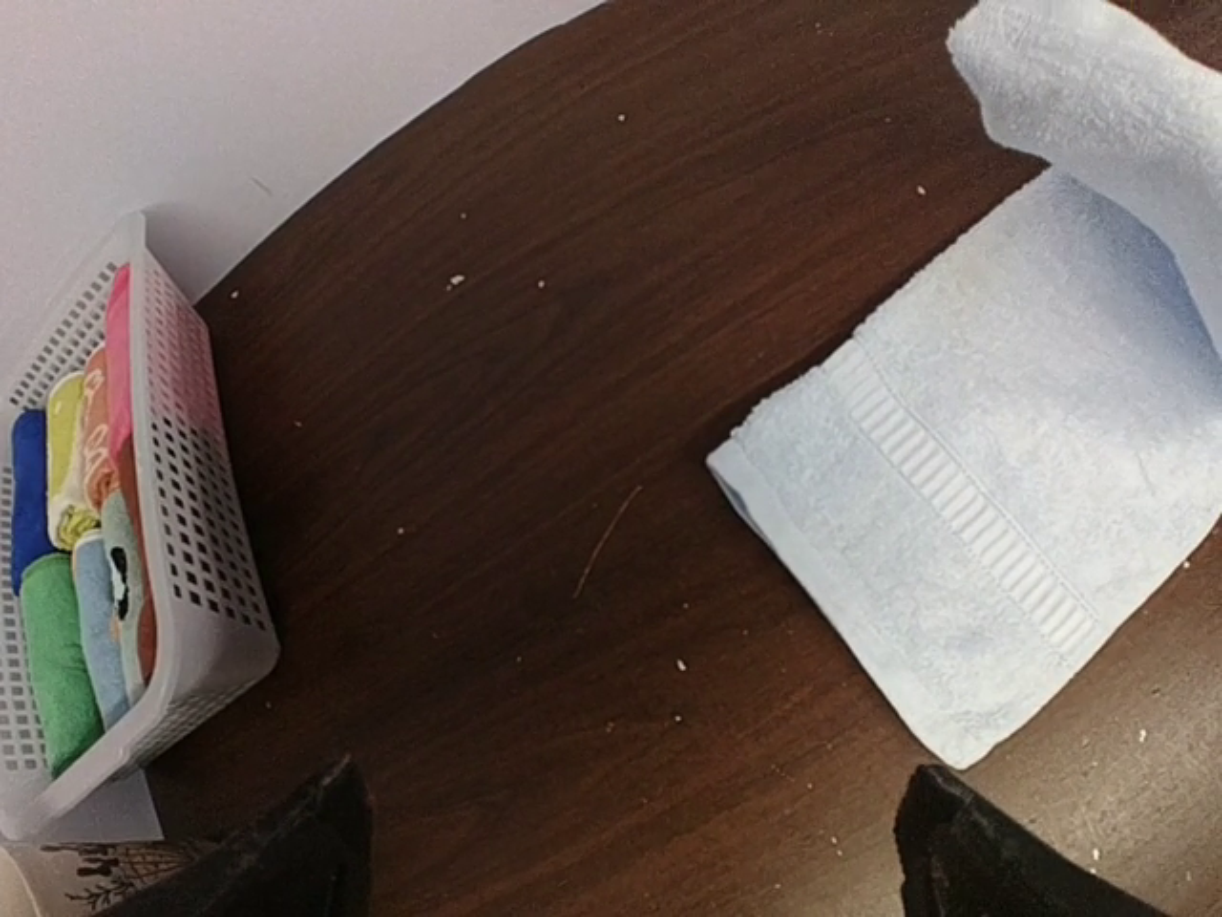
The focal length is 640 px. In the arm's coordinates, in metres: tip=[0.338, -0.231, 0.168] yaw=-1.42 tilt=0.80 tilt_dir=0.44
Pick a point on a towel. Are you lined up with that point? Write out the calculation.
Towel: pixel (990, 476)
Spot straight below the gripper: (745, 742)
Offset right in the picture ≈ 0.104 m
Offset up in the picture ≈ 0.097 m
Picture right, in the arm's axes = (cos(yaw), sin(yaw)) = (cos(-1.42), sin(-1.42)) = (0.150, -0.989)
Picture up, in the arm's axes = (-sin(yaw), cos(yaw)) = (0.989, 0.150)
Move = offset right × picture right + offset up × picture up = 0.104 × (0.150, -0.989) + 0.097 × (0.989, 0.150) = (0.112, -0.088) m
Goal = tip + move = (0.338, -0.231) + (0.112, -0.088) = (0.450, -0.319) m
Distance to move = √(0.112² + (-0.088)²) = 0.142 m
Lined up (within 0.02 m)? 0.142 ≥ 0.02, so no
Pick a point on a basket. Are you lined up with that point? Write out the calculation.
Basket: pixel (218, 644)
Spot straight below the gripper: (745, 742)
Offset right in the picture ≈ -0.222 m
Offset up in the picture ≈ 0.028 m
Picture right, in the arm's axes = (cos(yaw), sin(yaw)) = (cos(-1.42), sin(-1.42)) = (0.150, -0.989)
Picture up, in the arm's axes = (-sin(yaw), cos(yaw)) = (0.989, 0.150)
Move = offset right × picture right + offset up × picture up = -0.222 × (0.150, -0.989) + 0.028 × (0.989, 0.150) = (-0.006, 0.224) m
Goal = tip + move = (0.338, -0.231) + (-0.006, 0.224) = (0.332, -0.007) m
Distance to move = √((-0.006)² + 0.224²) = 0.224 m
Lined up (within 0.02 m)? 0.224 ≥ 0.02, so no
